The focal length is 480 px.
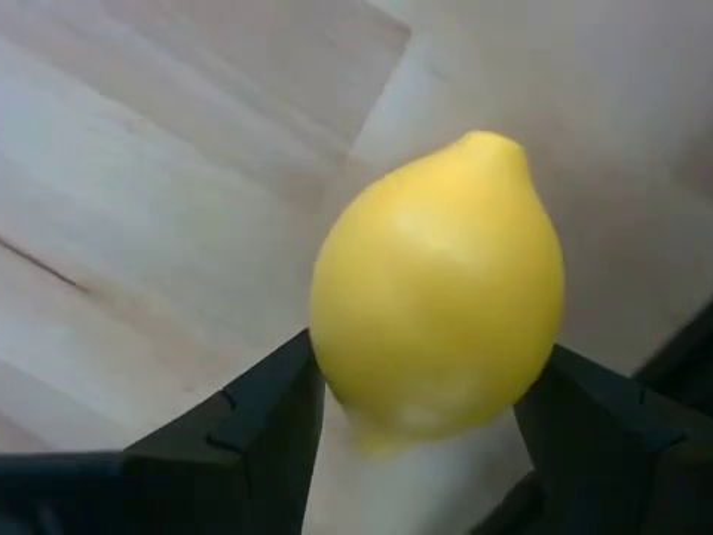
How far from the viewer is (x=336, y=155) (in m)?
0.10

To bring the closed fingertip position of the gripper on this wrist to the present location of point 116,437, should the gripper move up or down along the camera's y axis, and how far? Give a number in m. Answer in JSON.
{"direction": "down", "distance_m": 0.035}

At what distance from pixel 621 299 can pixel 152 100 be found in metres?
0.11

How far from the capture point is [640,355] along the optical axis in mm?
107

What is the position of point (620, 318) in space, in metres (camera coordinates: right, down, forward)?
(0.059, 0.011, 0.104)

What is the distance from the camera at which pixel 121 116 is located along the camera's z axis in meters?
0.11

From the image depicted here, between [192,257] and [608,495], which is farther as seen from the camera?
[192,257]

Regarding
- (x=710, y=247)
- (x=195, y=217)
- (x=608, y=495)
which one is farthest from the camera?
(x=195, y=217)

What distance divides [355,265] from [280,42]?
49mm

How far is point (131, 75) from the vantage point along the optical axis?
104 mm

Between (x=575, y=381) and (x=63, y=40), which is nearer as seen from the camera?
(x=575, y=381)

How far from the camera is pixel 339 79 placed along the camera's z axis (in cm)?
9.6

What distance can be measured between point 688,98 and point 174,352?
0.433 ft

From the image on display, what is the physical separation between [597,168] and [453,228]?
0.04 metres

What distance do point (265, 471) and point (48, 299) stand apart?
10.4cm

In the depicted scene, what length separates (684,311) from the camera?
0.330 feet

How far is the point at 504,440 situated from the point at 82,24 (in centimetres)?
13.7

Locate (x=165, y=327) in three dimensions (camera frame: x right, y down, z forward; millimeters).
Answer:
(-50, 16, 131)

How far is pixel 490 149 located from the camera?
7.9 centimetres

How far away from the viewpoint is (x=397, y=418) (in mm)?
84

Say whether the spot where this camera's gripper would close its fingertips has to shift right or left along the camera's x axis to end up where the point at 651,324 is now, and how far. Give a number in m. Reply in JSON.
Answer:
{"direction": "right", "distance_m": 0.049}

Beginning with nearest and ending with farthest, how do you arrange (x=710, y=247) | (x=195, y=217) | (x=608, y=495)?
(x=608, y=495) < (x=710, y=247) < (x=195, y=217)

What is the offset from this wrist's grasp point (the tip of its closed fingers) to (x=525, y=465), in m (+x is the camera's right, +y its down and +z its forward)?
(0.029, 0.035, 0.018)

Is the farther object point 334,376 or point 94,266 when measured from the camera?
point 94,266

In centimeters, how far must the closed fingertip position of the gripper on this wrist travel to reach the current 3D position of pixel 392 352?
3.4

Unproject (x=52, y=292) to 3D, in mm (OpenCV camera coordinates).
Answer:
(-81, 7, 133)

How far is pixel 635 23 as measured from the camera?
8.1cm
